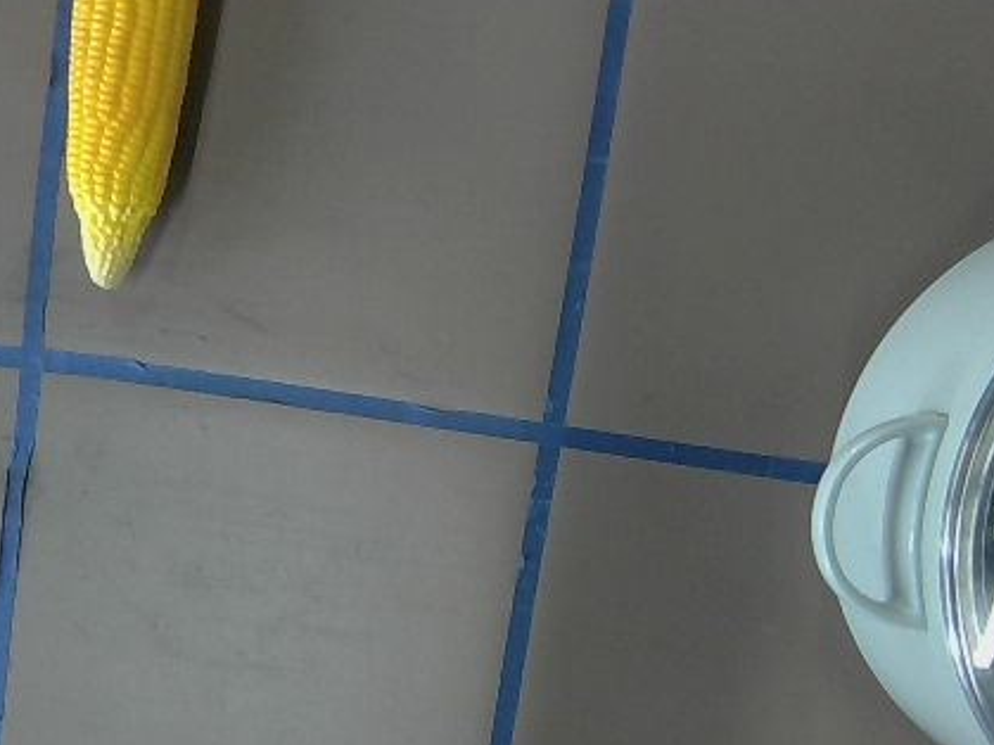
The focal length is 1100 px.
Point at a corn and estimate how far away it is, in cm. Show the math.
Pixel: (134, 62)
Endpoints: (67, 82), (185, 95)
Span in pixels = √((185 - 67)² + (95 - 82)²) = 119 px
Actual span ≈ 4.8 cm
Distance from the camera = focal length × actual span / span in pixels = 1100 × 4.8 / 119 = 44.4 cm
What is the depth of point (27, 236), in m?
0.497
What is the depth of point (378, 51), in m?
0.479
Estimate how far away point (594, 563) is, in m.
0.496
